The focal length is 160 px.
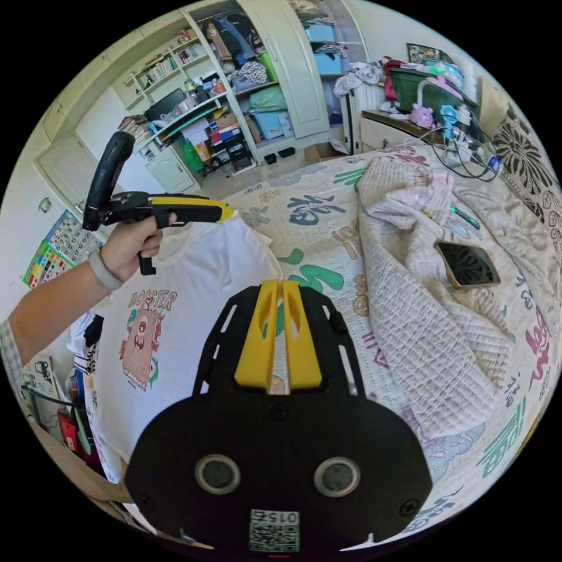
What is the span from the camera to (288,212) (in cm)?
32.3

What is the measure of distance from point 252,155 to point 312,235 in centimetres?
172.3

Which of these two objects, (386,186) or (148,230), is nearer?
(148,230)

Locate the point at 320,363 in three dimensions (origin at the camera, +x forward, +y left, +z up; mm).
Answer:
(64, -17, -33)

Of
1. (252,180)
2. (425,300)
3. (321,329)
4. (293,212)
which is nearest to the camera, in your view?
(321,329)

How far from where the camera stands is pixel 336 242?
0.250m

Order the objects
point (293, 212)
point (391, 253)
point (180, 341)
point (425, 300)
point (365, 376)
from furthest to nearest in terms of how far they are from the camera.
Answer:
point (293, 212), point (180, 341), point (391, 253), point (365, 376), point (425, 300)

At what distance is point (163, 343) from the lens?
0.849 ft

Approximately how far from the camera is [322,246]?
0.835 feet

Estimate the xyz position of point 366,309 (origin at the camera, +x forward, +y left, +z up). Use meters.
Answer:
(0.201, -0.116, -0.032)

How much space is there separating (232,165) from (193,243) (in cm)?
175.4

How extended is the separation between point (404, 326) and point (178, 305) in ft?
1.207

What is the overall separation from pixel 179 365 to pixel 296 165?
1635 mm

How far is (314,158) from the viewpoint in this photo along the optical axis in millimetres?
1015

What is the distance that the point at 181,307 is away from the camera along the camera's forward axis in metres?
0.285

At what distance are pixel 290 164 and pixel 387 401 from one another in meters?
1.739

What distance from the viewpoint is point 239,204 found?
398 millimetres

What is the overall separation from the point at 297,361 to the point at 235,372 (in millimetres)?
26

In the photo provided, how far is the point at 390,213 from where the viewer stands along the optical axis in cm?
20.0

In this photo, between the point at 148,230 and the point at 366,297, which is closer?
the point at 148,230

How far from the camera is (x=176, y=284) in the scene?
319 millimetres

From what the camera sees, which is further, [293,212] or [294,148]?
[294,148]

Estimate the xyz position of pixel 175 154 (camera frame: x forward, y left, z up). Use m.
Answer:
(1.172, 1.063, 1.338)
